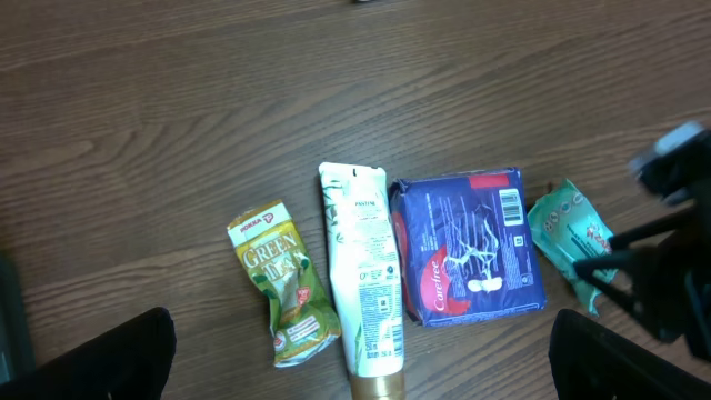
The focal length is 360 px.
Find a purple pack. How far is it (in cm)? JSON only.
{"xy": [472, 282], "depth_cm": 30.6}
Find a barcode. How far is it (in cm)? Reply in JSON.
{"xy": [512, 209], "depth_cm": 32.0}
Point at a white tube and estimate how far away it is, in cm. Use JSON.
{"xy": [363, 261], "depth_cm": 31.8}
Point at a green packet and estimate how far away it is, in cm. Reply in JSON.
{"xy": [270, 249], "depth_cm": 30.1}
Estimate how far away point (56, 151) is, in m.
0.334
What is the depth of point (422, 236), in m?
0.308
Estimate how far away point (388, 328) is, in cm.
30.6
